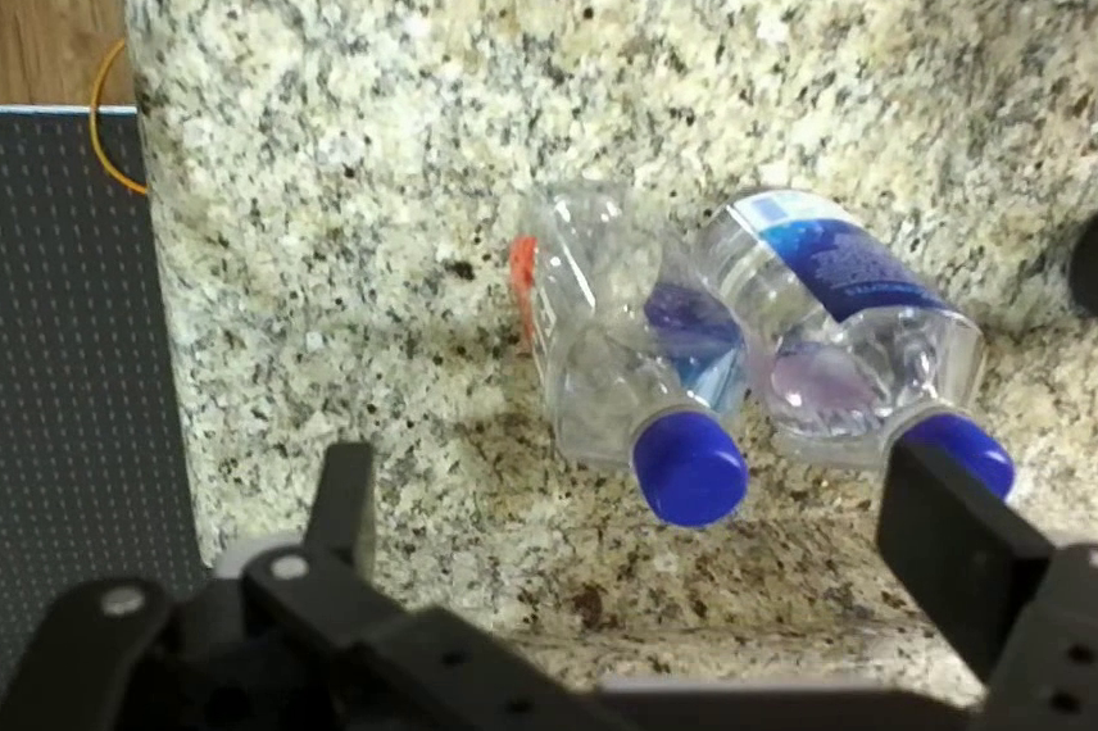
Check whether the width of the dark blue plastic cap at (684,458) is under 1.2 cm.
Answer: no
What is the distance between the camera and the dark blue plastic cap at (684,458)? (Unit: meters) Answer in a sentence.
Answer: The distance from the camera to the dark blue plastic cap at (684,458) is 0.265 m.
